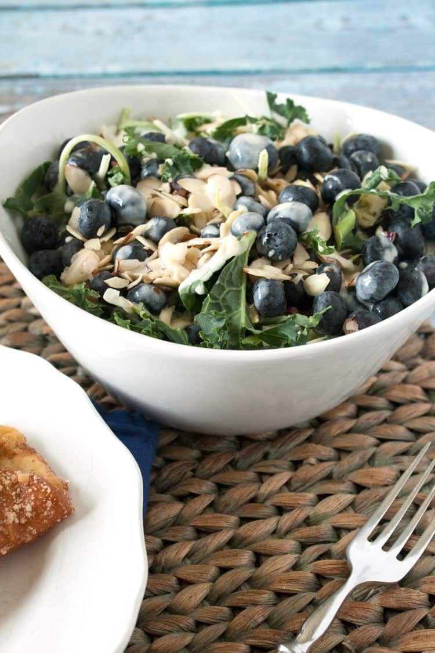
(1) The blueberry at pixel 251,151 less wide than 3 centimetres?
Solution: Yes
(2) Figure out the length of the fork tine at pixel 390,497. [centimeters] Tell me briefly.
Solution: Roughly 4.4 centimetres at its longest.
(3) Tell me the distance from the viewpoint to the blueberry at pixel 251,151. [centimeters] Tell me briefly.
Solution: Depth: 44.5 centimetres.
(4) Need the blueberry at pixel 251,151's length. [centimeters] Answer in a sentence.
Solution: I'd put the blueberry at pixel 251,151 at 2.0 centimetres.
